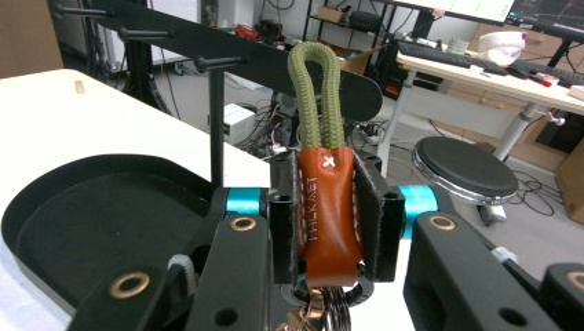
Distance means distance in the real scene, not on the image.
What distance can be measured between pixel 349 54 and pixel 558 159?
1650mm

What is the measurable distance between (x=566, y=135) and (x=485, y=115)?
69.5 cm

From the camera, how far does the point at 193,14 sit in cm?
246.4

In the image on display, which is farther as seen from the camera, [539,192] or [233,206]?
[539,192]

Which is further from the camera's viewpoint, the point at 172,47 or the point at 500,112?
the point at 500,112

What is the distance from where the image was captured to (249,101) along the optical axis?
2.199 metres

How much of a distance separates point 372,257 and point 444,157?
3.126 feet

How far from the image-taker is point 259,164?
43.9 centimetres

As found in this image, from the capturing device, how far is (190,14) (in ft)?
7.989

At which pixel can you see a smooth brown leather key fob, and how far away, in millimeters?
[328, 210], 85 millimeters

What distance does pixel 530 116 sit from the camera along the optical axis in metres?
1.384

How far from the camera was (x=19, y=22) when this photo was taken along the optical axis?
149.0 centimetres

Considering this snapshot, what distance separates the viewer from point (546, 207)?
1599 mm

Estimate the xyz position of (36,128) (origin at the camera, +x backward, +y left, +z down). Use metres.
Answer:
(-0.392, 0.337, -0.049)

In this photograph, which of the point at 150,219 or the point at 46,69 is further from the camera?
the point at 46,69

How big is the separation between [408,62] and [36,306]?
121.5 cm

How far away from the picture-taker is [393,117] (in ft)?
5.321

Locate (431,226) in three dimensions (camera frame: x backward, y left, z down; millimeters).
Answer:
(-66, -31, 13)
